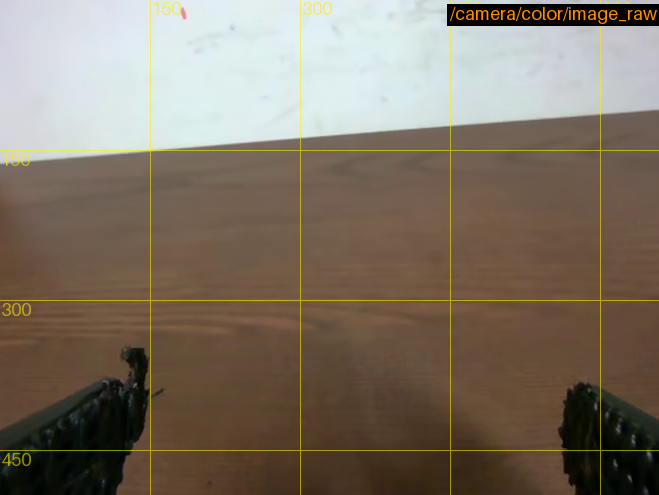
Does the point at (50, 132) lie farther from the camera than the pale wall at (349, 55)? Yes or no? yes
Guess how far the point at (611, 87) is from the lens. That's 21.2 inches.
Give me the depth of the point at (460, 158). Approximately 19.8 inches.
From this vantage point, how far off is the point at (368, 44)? About 20.8 inches.
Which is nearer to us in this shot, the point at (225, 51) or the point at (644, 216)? The point at (644, 216) is in front.
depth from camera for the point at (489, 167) It's 19.0 inches away.
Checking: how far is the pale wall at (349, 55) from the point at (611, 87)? Straight line: 13.1 inches.
